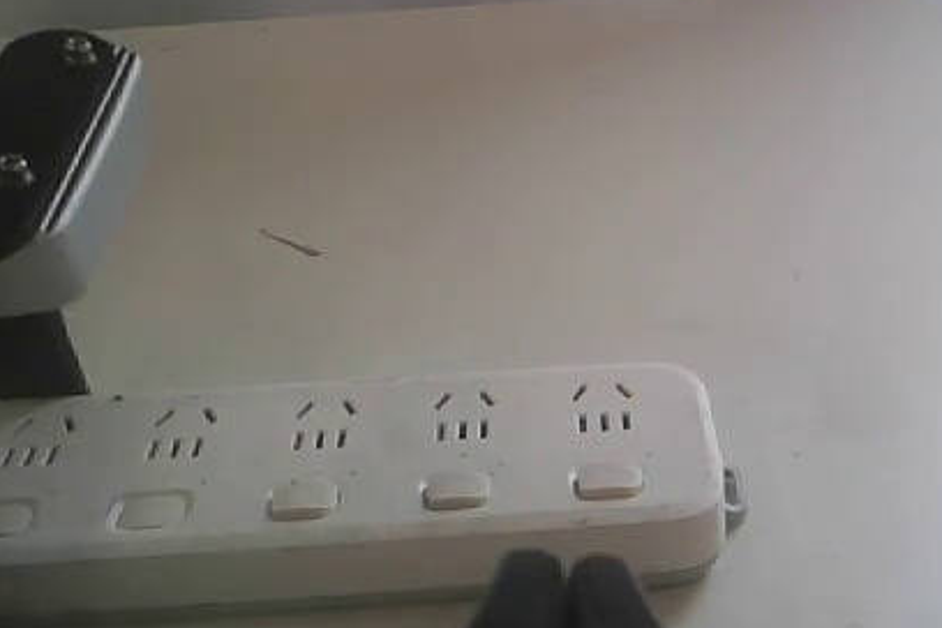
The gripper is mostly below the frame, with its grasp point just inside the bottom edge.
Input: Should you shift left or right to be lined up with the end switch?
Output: right
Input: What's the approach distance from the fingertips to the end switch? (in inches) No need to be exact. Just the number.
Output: 6
